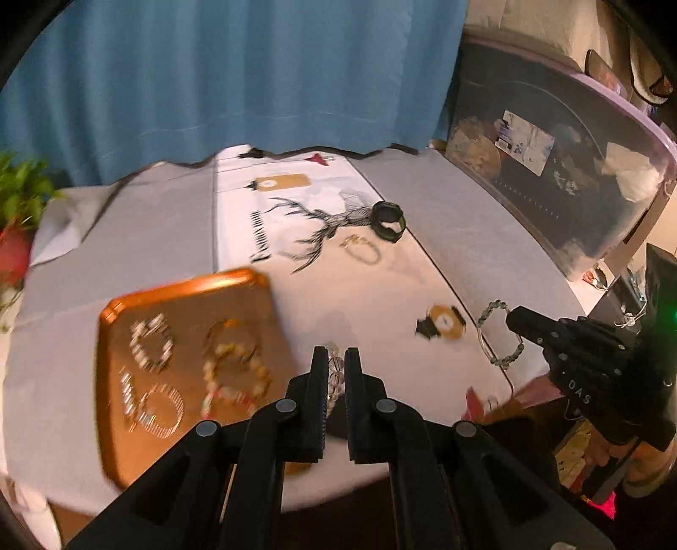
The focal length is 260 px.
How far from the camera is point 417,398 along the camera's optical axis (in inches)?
10.25

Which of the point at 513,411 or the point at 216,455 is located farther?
the point at 513,411

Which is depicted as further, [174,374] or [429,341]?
[429,341]

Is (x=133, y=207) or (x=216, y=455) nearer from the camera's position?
(x=216, y=455)

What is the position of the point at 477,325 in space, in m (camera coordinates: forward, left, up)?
(0.331, -0.201, -0.054)

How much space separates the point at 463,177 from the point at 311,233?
0.512 m

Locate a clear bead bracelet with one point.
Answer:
(334, 376)

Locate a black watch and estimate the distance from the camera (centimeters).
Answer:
[389, 220], 41.2 centimeters

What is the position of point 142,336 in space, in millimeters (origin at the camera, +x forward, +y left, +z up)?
(257, 243, -62)

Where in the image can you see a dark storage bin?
(562, 178)

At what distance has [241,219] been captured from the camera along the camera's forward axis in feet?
1.354

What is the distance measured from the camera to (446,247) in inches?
16.86

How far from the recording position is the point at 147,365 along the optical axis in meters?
0.236

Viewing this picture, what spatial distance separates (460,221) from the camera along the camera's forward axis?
19.17 inches

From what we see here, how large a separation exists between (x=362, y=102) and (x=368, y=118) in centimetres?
4.3

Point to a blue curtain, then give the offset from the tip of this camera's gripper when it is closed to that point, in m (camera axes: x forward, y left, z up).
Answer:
(237, 76), offset (0.278, 0.221, 0.506)

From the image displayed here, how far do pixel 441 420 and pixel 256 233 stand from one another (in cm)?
36.8

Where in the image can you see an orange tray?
[126,431]

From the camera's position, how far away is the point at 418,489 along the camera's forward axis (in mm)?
41

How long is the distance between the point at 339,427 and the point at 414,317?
0.169 m

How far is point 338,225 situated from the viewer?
427 mm

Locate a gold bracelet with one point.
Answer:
(362,250)

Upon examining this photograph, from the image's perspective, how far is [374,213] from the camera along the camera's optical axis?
41.7 cm
